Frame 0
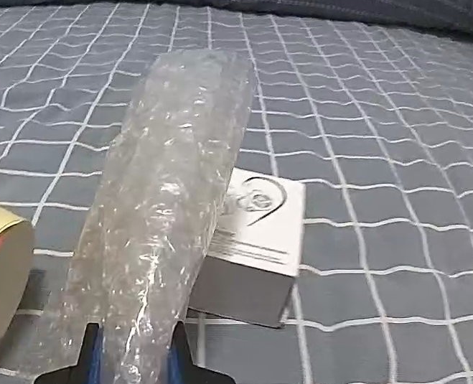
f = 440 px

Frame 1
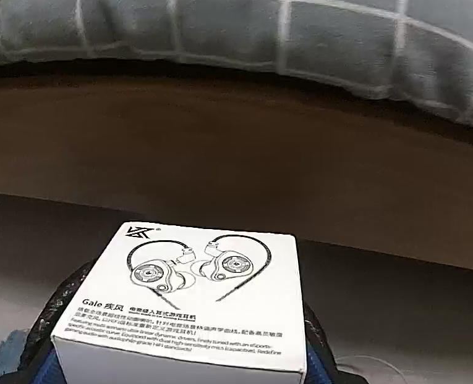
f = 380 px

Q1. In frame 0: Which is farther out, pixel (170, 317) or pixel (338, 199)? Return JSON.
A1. {"value": "pixel (338, 199)"}

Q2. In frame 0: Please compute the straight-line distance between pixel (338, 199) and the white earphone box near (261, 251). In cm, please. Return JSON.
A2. {"value_cm": 11.9}

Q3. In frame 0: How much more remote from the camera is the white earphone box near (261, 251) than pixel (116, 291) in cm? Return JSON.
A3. {"value_cm": 8.7}

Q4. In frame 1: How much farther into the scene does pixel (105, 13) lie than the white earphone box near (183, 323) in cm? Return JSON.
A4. {"value_cm": 5.7}

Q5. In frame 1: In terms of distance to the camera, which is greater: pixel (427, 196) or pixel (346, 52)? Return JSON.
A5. {"value": "pixel (427, 196)"}

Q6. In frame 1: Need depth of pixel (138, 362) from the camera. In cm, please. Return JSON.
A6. {"value_cm": 9.0}

